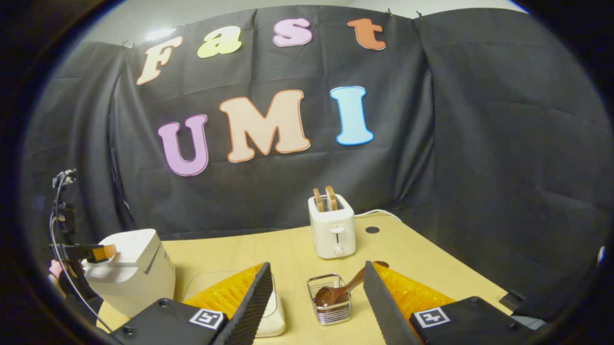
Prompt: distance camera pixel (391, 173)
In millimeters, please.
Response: 906 millimeters

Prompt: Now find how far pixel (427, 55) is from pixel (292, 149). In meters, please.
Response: 1.017 meters

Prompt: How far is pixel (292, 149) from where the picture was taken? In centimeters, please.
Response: 86.0 centimeters

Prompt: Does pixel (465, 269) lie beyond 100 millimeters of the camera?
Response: Yes

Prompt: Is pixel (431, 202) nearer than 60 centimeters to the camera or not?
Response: No

